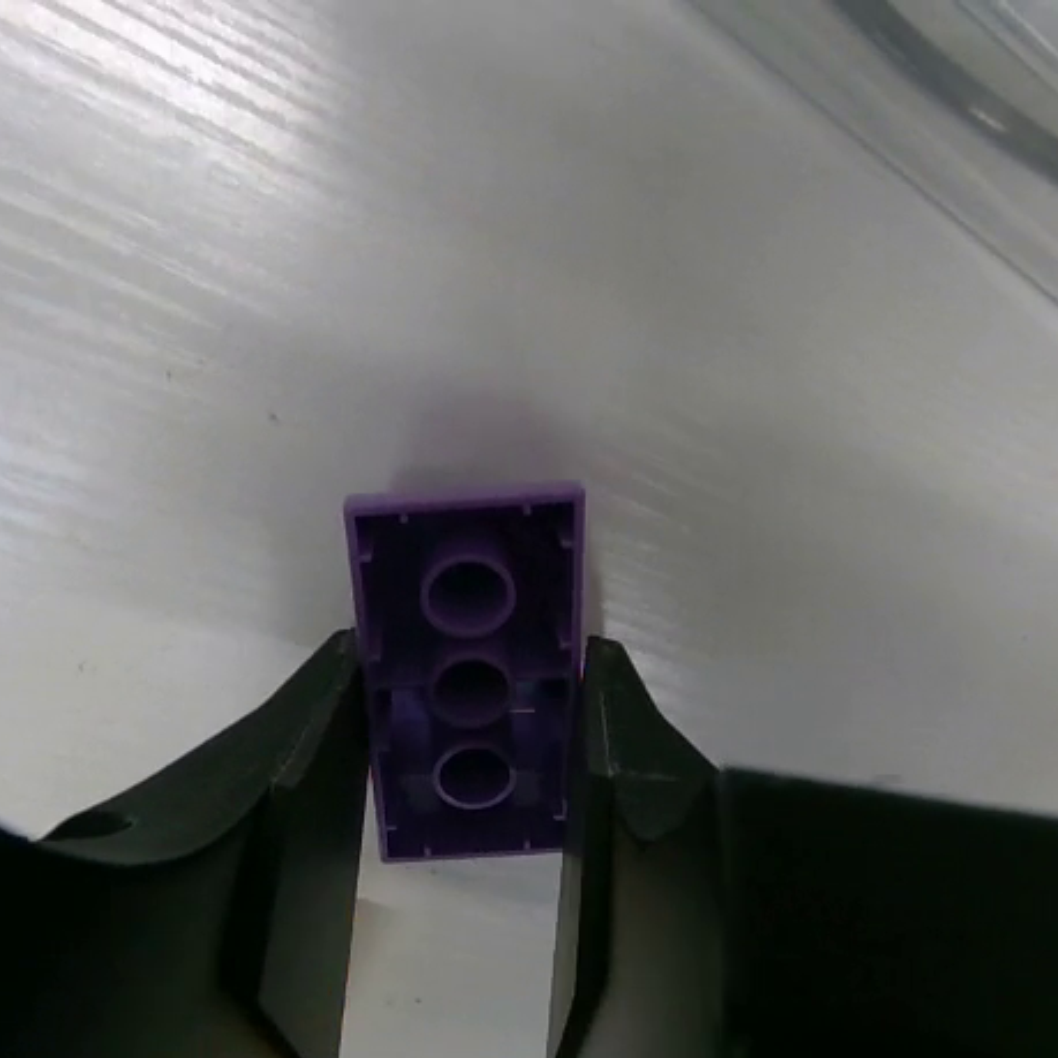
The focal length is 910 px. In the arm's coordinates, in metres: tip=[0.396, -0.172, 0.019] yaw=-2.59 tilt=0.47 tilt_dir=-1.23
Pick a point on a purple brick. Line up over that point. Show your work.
Purple brick: pixel (464, 667)
Going straight down, the gripper lands at: (442, 662)
Offset right in the picture ≈ 0.003 m
Offset up in the picture ≈ 0.007 m
Picture right, in the arm's axes = (cos(yaw), sin(yaw)) = (cos(-2.59), sin(-2.59)) = (-0.852, -0.524)
Picture up, in the arm's axes = (-sin(yaw), cos(yaw)) = (0.524, -0.852)
Move = offset right * picture right + offset up * picture up = 0.003 * (-0.852, -0.524) + 0.007 * (0.524, -0.852) = (0.001, -0.008) m
New position = tip + move = (0.396, -0.172) + (0.001, -0.008) = (0.397, -0.180) m
Distance to move = sqrt(0.001^2 + (-0.008)^2) = 0.008 m
Already lined up (within 0.02 m)? 0.008 < 0.02, so yes
